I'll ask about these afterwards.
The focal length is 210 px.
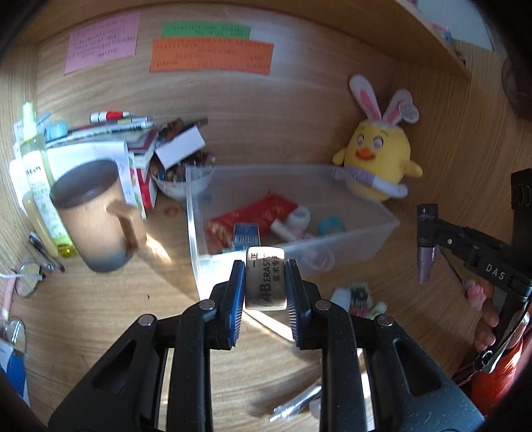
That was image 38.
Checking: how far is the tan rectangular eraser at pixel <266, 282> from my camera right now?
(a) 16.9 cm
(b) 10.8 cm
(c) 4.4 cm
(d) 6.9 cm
(b) 10.8 cm
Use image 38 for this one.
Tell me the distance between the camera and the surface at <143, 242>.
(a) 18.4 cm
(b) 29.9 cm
(a) 18.4 cm
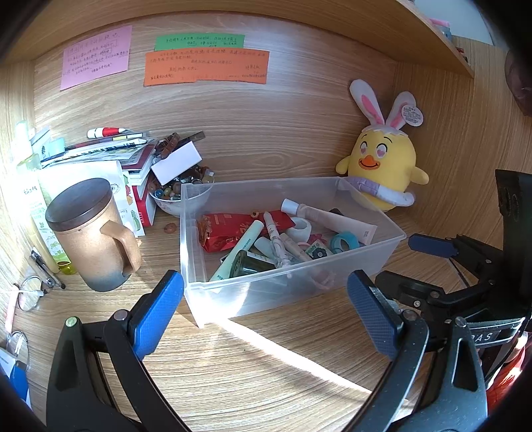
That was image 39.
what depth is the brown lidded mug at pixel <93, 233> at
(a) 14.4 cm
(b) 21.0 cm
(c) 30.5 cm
(a) 14.4 cm
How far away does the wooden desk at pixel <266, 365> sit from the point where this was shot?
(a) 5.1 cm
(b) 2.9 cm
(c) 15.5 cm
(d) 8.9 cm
(c) 15.5 cm
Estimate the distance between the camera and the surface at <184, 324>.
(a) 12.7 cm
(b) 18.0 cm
(b) 18.0 cm
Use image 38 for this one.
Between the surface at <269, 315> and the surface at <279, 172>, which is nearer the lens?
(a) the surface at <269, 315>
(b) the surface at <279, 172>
(a) the surface at <269, 315>
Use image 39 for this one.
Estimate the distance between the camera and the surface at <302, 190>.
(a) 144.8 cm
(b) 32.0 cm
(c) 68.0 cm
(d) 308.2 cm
(b) 32.0 cm
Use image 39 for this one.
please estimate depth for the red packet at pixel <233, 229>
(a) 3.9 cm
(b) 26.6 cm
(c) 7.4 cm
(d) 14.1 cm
(b) 26.6 cm
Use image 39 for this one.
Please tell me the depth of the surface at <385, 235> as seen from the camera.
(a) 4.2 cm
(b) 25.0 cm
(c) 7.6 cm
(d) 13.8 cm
(b) 25.0 cm
